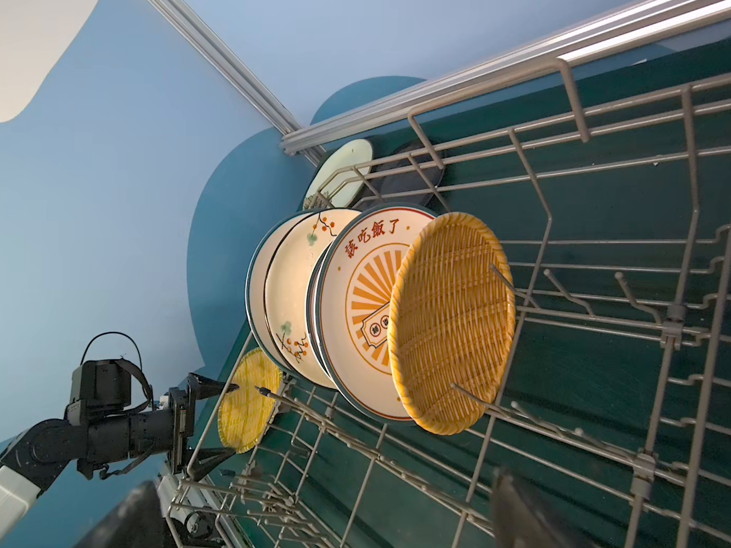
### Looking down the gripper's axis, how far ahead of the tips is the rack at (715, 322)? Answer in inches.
5.3in in the pointing direction.

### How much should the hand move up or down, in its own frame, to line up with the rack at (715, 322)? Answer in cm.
It's 3.4cm down in the gripper's frame.

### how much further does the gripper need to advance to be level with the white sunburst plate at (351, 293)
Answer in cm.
The white sunburst plate at (351, 293): 24.2cm.

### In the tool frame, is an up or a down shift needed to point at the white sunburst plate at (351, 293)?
The gripper should go down.

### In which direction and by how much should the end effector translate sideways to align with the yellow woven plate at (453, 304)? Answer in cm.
Looks like 12.5cm right.

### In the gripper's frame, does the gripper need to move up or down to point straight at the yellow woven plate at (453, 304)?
You'd move down.

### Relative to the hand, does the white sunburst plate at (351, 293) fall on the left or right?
Right!

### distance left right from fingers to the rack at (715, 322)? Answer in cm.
I'd say 26.1cm right.

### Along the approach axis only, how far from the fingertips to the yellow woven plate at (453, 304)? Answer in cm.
21.5cm ahead.

